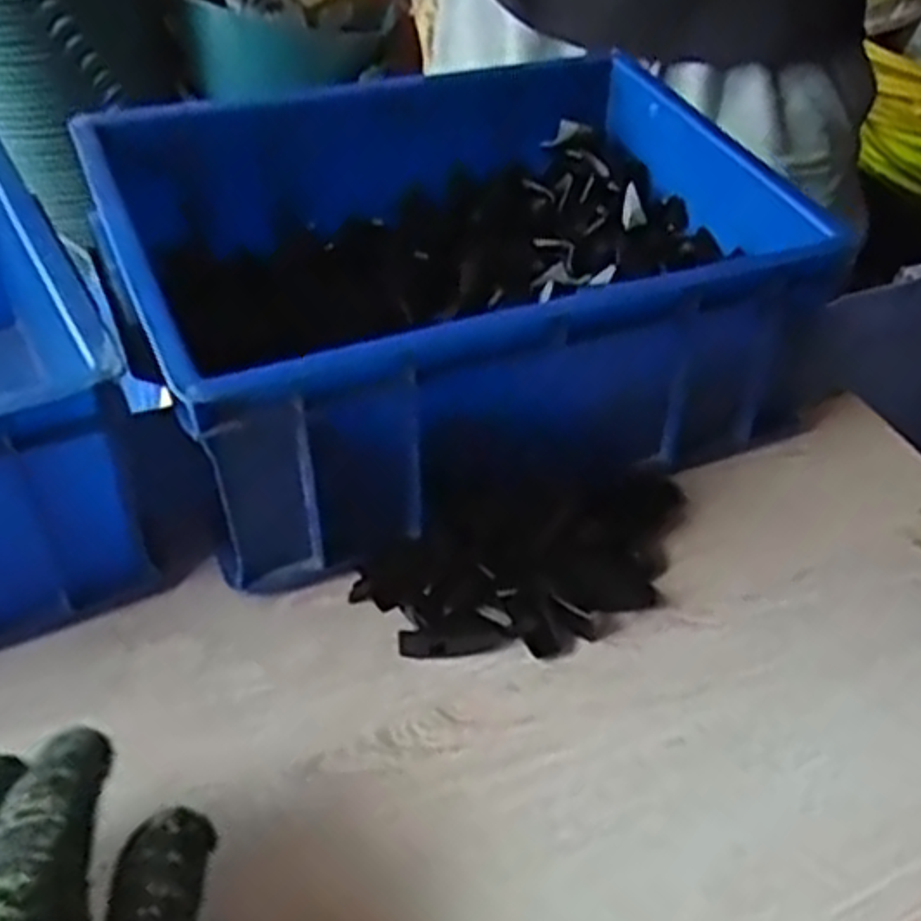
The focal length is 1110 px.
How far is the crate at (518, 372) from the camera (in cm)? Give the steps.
Edges: (186, 434), (844, 228)
Actual size ≈ 38.3 cm
Size in the image = √((844 − 186)² + (434 − 228)²) = 689 px
Distance from the camera = focal length × actual size ÷ size in the image = 1110 × 38.3 ÷ 689 = 61.7 cm
